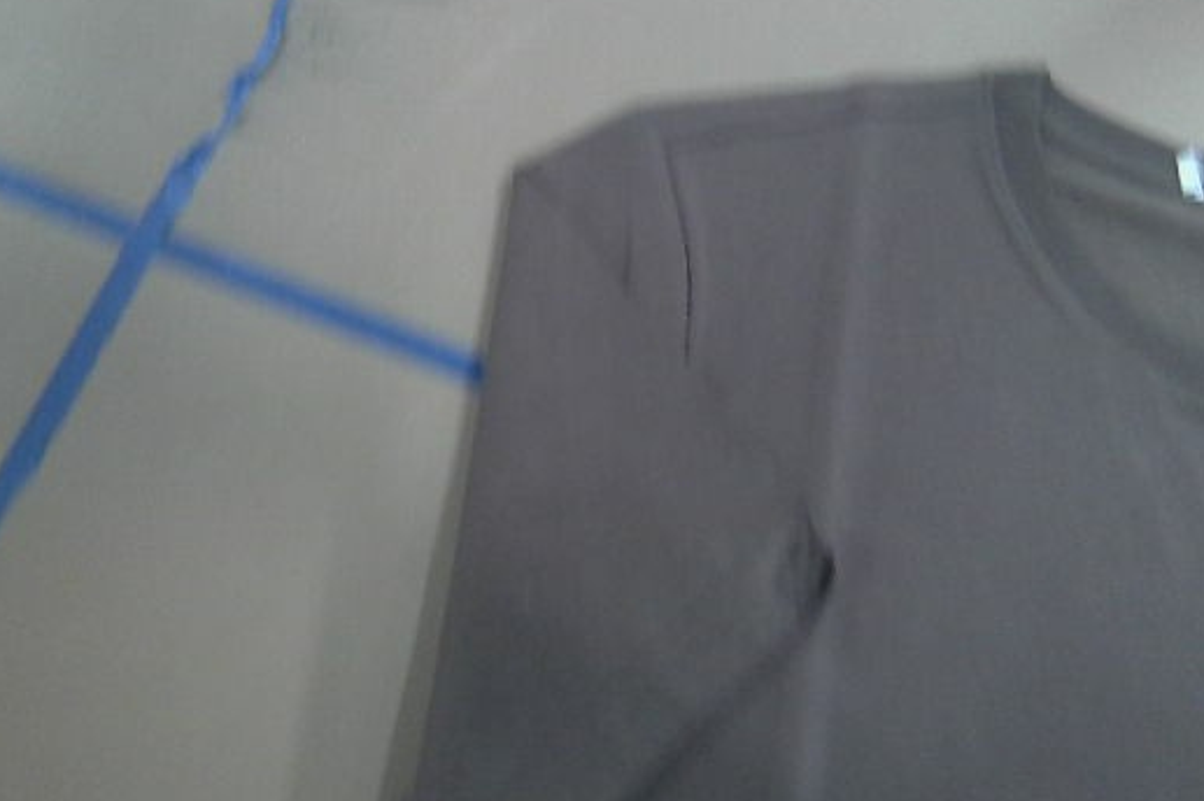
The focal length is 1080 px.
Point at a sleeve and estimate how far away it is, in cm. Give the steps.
Location: (636, 560)
Endpoints: (467, 501), (823, 560)
Size in pixels = √((823 − 467)² + (560 − 501)²) = 361 px
Physical size ≈ 10.7 cm
Distance from the camera = focal length × physical size ÷ size in pixels = 1080 × 10.7 ÷ 361 = 32.0 cm
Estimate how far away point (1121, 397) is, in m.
0.357
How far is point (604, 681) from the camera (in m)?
0.299
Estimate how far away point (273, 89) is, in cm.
35.3
